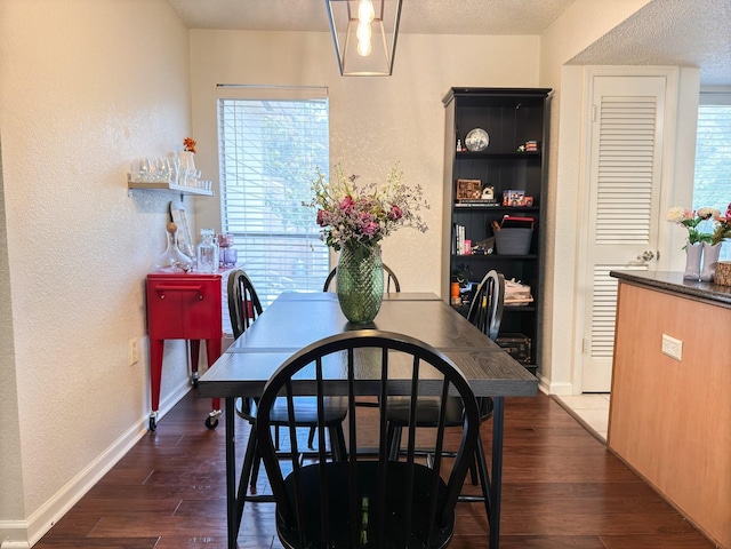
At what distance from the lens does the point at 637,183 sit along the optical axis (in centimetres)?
306

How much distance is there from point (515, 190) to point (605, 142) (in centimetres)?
65

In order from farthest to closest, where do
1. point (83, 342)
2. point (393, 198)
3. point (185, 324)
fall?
1. point (185, 324)
2. point (83, 342)
3. point (393, 198)

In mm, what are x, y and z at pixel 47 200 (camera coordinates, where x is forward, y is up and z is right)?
(1769, 281, -1212)

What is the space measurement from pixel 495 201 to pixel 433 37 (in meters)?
1.29

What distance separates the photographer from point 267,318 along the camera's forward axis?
190 cm

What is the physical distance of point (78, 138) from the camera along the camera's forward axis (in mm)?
1964

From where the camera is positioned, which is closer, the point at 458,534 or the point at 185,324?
the point at 458,534

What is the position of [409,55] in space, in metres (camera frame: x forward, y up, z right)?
(3.39, 1.60, 0.32)

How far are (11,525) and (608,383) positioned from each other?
3.30m

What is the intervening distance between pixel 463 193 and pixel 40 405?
268 cm

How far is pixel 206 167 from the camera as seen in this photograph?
3.48 meters

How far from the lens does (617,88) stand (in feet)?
9.84

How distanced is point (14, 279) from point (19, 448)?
597 mm

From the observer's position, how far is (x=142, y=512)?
1826 mm

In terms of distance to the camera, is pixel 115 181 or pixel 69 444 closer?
pixel 69 444

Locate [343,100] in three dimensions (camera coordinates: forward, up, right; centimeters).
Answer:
(342, 128, -16)

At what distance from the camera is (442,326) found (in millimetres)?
1798

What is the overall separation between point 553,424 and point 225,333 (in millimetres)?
2095

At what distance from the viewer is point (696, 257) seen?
2033 mm

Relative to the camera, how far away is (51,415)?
180 centimetres

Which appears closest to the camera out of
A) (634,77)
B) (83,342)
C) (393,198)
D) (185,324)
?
(393,198)

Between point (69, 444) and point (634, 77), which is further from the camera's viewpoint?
point (634, 77)
